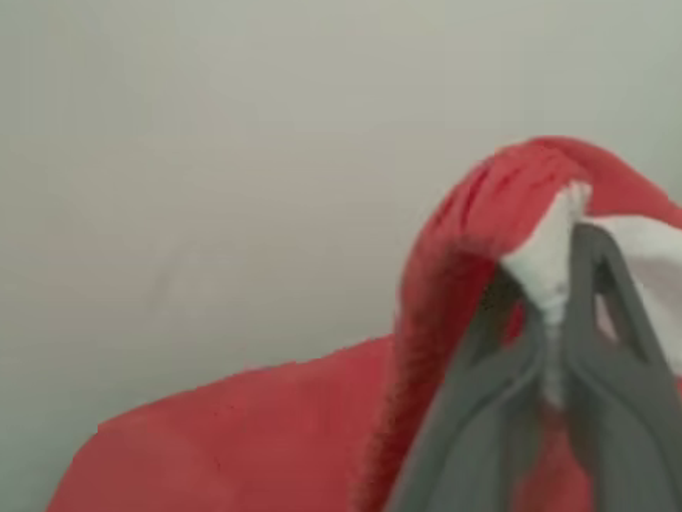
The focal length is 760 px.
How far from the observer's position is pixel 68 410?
12.97 inches

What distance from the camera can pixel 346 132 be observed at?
333mm

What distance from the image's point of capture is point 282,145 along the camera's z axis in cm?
32.0

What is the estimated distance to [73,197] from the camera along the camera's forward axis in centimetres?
28.7

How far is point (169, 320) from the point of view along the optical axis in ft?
1.09

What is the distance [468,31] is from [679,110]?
206 mm

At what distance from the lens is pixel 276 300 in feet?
1.18

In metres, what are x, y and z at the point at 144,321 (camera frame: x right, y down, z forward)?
(-0.074, 0.026, 0.328)

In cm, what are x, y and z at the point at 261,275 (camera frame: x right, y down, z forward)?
(-3.2, 0.8, 34.7)

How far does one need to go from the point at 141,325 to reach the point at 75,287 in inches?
1.30

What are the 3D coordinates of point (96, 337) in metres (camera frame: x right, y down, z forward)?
(-0.089, 0.031, 0.320)

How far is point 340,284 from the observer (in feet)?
1.23

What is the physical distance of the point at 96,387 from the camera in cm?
33.2

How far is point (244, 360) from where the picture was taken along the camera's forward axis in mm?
365
